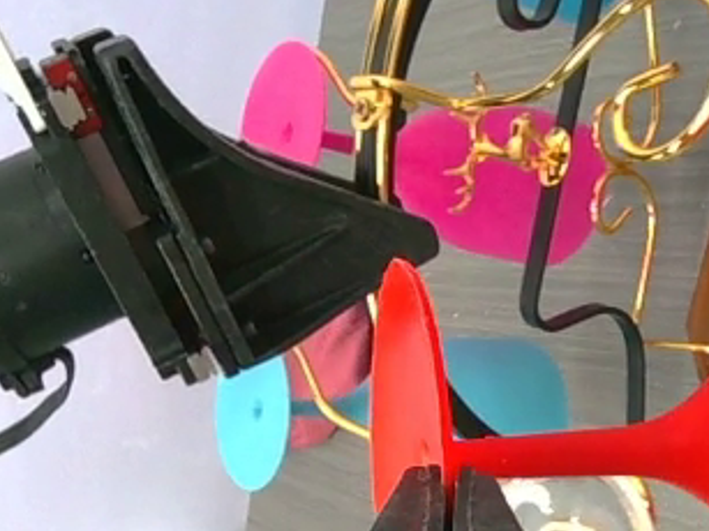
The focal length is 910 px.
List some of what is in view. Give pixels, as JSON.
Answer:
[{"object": "rack", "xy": [661, 65]}]

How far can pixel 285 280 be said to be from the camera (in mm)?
292

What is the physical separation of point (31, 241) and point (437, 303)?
1.640 feet

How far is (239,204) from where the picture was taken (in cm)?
28.0

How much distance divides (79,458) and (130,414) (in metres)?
0.065

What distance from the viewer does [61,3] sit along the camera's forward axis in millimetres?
903

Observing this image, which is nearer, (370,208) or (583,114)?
(370,208)

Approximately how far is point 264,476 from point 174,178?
0.181 meters

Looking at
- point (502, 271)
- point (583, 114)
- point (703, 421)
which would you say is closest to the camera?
point (703, 421)

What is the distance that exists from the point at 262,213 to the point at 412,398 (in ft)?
0.437

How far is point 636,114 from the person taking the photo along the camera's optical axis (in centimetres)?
59.2

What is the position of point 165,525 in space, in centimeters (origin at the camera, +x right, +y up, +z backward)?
(-20.2, -27.9, -97.7)

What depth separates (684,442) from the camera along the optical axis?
16.4 cm

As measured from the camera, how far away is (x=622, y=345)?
567mm

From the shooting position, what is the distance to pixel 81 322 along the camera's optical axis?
10.97 inches

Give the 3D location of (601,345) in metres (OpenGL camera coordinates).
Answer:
(0.163, -0.052, -0.584)

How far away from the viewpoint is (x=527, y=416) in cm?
46.5

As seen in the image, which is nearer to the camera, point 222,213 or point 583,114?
point 222,213
